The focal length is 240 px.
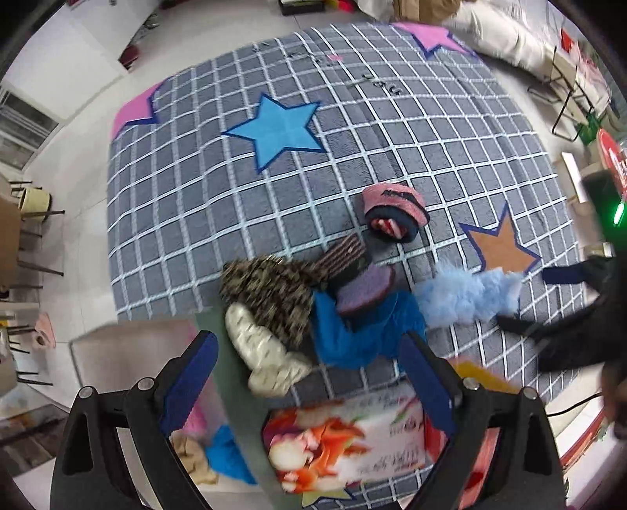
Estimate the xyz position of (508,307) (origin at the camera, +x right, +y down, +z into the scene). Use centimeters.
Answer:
(22.1, 4.3, 19.5)

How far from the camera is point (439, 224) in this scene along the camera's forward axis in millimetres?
243

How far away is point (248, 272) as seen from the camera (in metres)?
0.213

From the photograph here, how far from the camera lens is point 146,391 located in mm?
64

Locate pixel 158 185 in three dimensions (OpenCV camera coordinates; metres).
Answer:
(-0.202, -0.112, 0.267)

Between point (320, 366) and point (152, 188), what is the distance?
31.1 cm

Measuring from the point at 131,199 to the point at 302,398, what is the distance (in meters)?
0.344

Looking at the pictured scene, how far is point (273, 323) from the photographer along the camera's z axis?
0.198 metres

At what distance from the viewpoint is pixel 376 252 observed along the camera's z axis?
0.247 metres

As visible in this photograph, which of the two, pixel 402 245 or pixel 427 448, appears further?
pixel 402 245

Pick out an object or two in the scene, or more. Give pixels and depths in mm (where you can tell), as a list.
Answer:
- grey grid rug [235, 188]: 258 mm
- beige bin [129, 353]
- bright blue cloth [365, 334]: 202 mm
- printed box [345, 447]: 169 mm
- pink-and-navy rolled sock [396, 212]: 198 mm

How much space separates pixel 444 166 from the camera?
9.80 inches

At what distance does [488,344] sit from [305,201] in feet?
0.934

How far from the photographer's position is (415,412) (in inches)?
6.73

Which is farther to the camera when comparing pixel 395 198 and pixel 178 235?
pixel 178 235

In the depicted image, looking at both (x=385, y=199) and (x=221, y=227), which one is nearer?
(x=385, y=199)

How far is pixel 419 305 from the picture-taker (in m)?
0.218

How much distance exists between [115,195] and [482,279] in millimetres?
496
